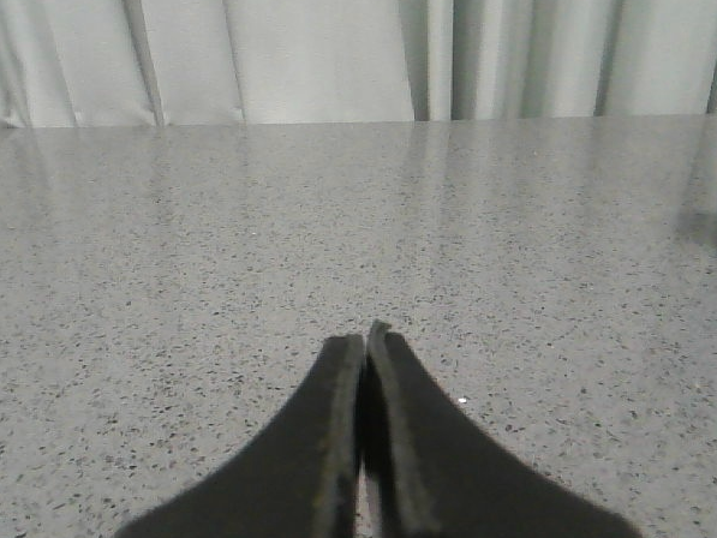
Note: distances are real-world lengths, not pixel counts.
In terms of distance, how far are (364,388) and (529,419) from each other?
5.57 inches

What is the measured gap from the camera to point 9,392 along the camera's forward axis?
0.802 ft

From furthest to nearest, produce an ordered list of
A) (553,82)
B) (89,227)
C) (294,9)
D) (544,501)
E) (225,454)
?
(553,82)
(294,9)
(89,227)
(225,454)
(544,501)

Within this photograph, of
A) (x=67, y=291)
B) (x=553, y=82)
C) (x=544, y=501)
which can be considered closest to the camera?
(x=544, y=501)

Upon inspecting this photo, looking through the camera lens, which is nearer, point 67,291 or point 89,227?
point 67,291

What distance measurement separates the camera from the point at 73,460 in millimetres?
211

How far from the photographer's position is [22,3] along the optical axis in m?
0.567

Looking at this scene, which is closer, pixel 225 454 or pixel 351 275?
pixel 225 454

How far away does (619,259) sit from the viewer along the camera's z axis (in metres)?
0.347

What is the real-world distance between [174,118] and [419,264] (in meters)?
0.403

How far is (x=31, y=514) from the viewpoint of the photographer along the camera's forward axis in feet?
0.627

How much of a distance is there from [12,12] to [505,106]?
0.515 m

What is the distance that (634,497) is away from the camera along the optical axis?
196 mm

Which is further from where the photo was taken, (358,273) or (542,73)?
(542,73)

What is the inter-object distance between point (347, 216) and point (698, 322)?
21.8cm

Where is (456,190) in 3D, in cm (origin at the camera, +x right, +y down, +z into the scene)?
(7.6, -6.1, 45.4)

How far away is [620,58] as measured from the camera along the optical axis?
26.46 inches

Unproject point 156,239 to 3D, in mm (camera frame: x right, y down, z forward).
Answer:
(-127, -19, 376)

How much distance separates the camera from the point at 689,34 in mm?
637

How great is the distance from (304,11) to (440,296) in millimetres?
401

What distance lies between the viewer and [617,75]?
26.83 inches

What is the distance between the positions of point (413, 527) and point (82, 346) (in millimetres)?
250

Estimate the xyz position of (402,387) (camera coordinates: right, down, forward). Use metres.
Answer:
(0.007, 0.018, 0.091)
